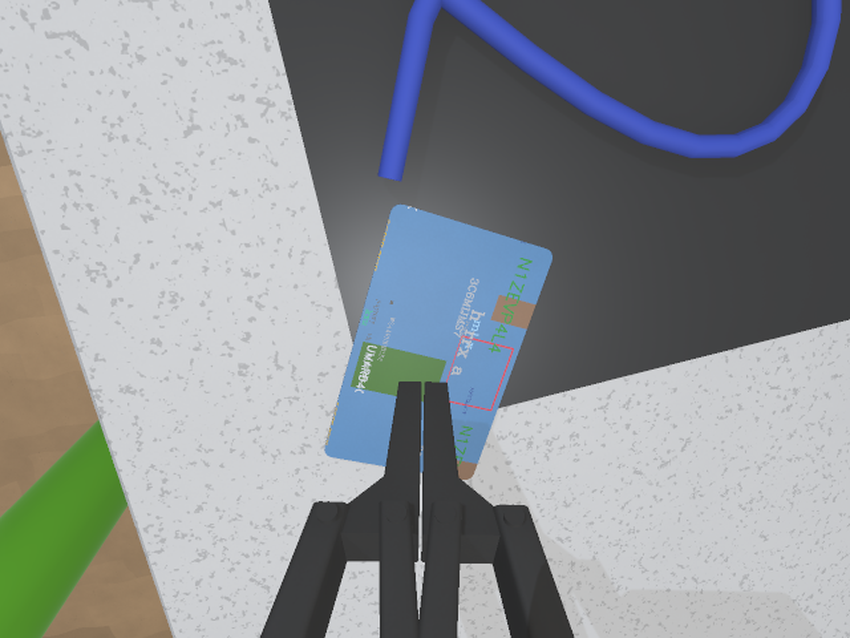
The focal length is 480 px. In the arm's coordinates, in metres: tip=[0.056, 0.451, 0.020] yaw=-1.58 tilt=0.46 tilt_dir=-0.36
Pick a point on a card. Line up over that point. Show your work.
Card: pixel (437, 331)
Spot straight below the gripper: (414, 376)
Offset right in the picture ≈ 0.007 m
Offset up in the picture ≈ 0.015 m
Picture right, in the arm's axes = (cos(yaw), sin(yaw)) = (cos(-1.58), sin(-1.58)) = (-0.009, -1.000)
Picture up, in the arm's axes = (-sin(yaw), cos(yaw)) = (1.000, -0.009)
Move = offset right * picture right + offset up * picture up = 0.007 * (-0.009, -1.000) + 0.015 * (1.000, -0.009) = (0.015, -0.007) m
New position = tip + move = (0.056, 0.451) + (0.015, -0.007) = (0.071, 0.444) m
Length of the move = sqrt(0.015^2 + (-0.007)^2) = 0.017 m
Lined up before moving (within 0.02 m)? 0.017 < 0.02, so yes
